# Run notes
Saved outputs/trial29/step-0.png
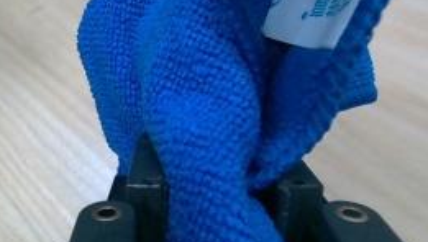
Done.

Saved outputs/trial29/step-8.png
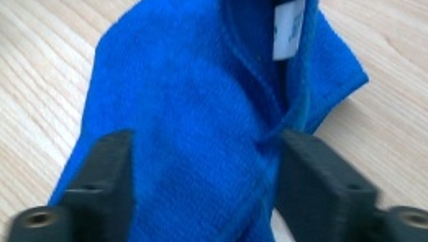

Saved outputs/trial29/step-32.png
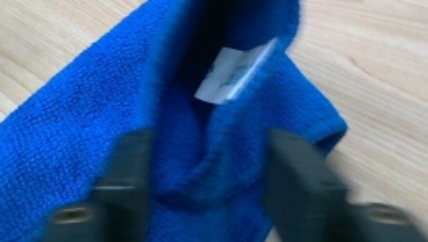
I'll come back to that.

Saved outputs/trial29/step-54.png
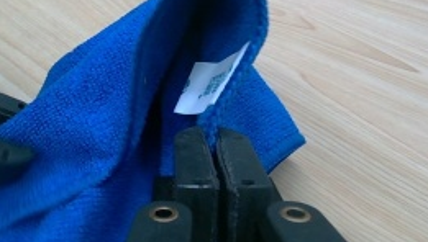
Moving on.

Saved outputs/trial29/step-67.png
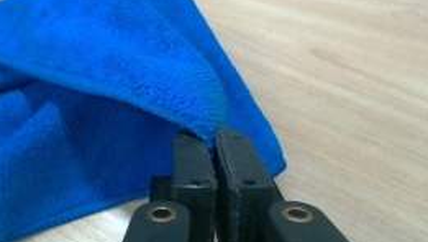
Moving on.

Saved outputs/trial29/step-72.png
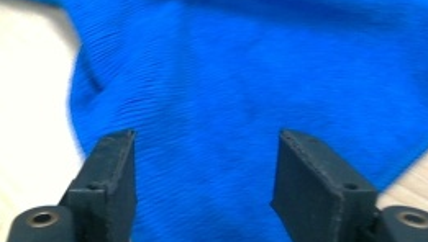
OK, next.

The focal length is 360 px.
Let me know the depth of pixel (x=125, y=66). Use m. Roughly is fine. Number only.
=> 0.18
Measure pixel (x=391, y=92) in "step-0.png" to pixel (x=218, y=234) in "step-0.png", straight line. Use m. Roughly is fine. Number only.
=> 0.22
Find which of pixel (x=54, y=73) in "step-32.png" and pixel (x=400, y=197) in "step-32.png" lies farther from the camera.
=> pixel (x=54, y=73) in "step-32.png"
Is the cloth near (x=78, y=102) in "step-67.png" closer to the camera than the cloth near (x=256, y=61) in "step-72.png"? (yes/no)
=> yes
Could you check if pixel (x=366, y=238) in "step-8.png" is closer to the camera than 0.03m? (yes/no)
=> no
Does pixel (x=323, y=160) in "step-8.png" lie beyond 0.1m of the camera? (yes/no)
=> no
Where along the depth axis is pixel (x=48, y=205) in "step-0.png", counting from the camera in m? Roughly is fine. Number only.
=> 0.19
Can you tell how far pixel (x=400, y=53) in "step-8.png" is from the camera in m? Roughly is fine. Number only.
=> 0.21
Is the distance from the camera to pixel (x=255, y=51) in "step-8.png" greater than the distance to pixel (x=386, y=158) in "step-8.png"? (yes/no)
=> no
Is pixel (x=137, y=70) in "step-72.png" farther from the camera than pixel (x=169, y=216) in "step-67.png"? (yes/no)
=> yes
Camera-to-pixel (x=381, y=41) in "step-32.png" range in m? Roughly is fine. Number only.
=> 0.20
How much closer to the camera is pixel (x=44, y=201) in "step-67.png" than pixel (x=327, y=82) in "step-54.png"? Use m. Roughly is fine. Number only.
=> 0.07
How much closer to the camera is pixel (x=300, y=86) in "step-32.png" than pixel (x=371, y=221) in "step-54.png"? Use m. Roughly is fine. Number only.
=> 0.03
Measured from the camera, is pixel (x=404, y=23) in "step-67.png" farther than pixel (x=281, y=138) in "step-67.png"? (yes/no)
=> yes
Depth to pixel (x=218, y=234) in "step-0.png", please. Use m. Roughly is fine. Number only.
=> 0.07
